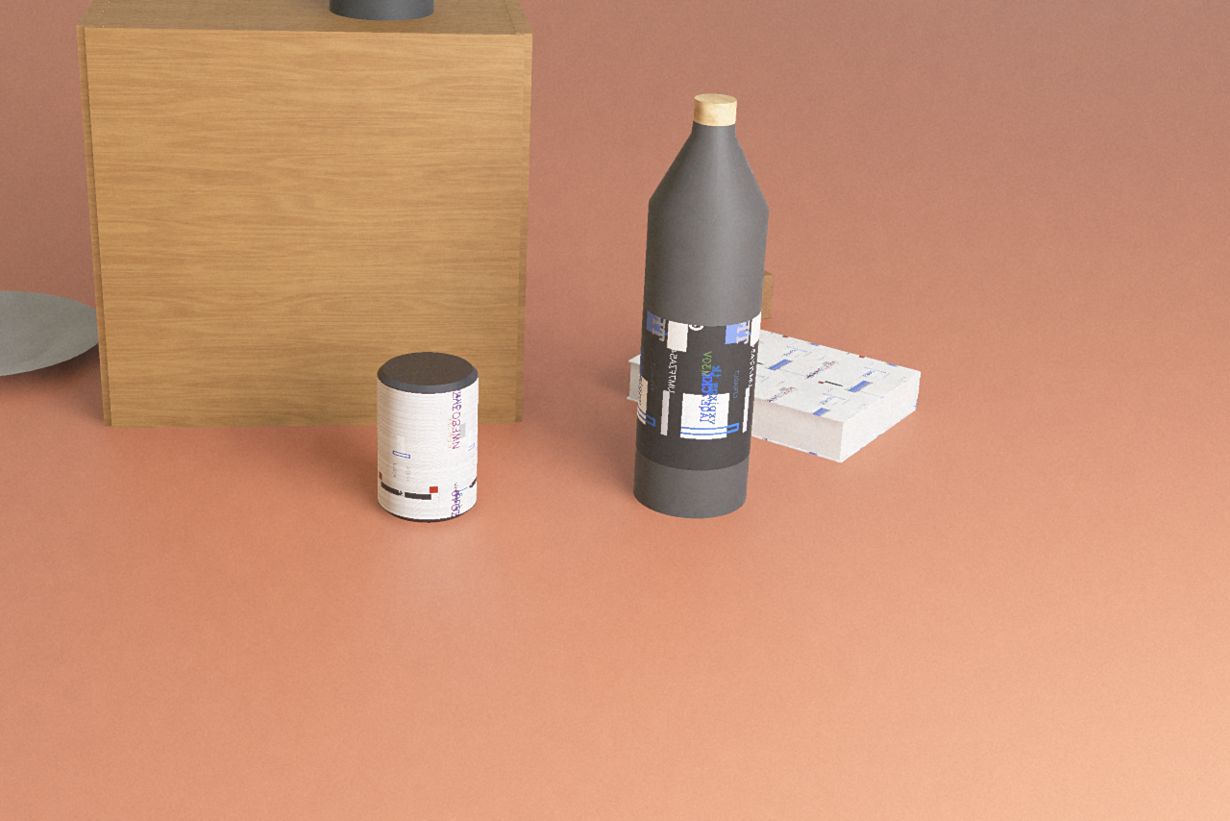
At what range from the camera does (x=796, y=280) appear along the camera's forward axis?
75.52 inches

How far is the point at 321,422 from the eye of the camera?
59.93 inches

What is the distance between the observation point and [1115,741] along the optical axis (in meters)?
1.136

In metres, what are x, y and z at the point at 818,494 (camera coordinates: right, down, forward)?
(0.159, 0.066, 1.444)

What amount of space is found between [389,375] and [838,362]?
0.447m

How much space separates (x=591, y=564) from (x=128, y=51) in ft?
1.701

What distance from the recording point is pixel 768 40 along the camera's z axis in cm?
303.0

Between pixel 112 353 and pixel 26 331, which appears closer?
pixel 112 353

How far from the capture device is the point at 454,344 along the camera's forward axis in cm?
151.0

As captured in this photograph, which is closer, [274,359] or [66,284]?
[274,359]

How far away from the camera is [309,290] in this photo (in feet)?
4.843

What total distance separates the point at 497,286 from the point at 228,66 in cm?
27.2

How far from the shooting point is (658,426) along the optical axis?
137.7 centimetres

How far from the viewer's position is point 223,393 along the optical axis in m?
1.501

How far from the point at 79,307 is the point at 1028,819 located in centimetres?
103.6

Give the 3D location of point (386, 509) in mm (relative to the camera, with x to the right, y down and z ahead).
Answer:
(-170, 73, 1374)

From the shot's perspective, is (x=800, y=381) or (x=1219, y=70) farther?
(x=1219, y=70)
